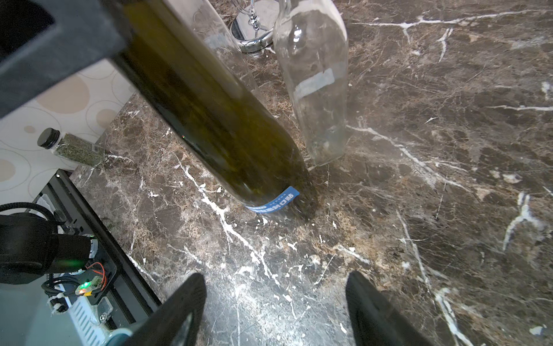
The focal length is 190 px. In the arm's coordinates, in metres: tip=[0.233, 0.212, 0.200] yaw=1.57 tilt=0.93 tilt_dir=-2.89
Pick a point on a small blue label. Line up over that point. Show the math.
Small blue label: at (290, 192)
Where the gripper would land: (320, 272)
Gap right in the image ≈ -0.003 m
Gap up in the image ≈ 0.059 m
Image right, in the arm's axes = (cos(yaw), sin(yaw)) = (cos(1.57), sin(1.57)) = (0.001, 1.000)
Image up, in the arm's axes = (-sin(yaw), cos(yaw)) = (-1.000, 0.001)
Move = gap right × image right + gap up × image up = -0.003 × (0.001, 1.000) + 0.059 × (-1.000, 0.001) = (-0.059, -0.003) m
Goal = tip + move = (0.233, 0.212) + (-0.059, -0.003) = (0.174, 0.209) m
Length of the move = √((-0.059)² + (-0.003)²) = 0.059 m
Lined up before moving (within 0.02 m)? 0.059 ≥ 0.02, so no
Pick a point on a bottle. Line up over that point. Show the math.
Bottle: at (310, 36)
Where the gripper would land: (320, 272)
Gap right in the image ≈ 0.028 m, ignoring height (the point only appears left of the landing spot because of the viewpoint)
Gap up in the image ≈ 0.147 m
Image right, in the arm's axes = (cos(yaw), sin(yaw)) = (cos(1.57), sin(1.57)) = (0.001, 1.000)
Image up, in the arm's axes = (-sin(yaw), cos(yaw)) = (-1.000, 0.001)
Move = gap right × image right + gap up × image up = 0.028 × (0.001, 1.000) + 0.147 × (-1.000, 0.001) = (-0.147, 0.028) m
Goal = tip + move = (0.233, 0.212) + (-0.147, 0.028) = (0.086, 0.240) m
Length of the move = √((-0.147)² + 0.028²) = 0.150 m
Lined up before moving (within 0.02 m)? 0.150 ≥ 0.02, so no
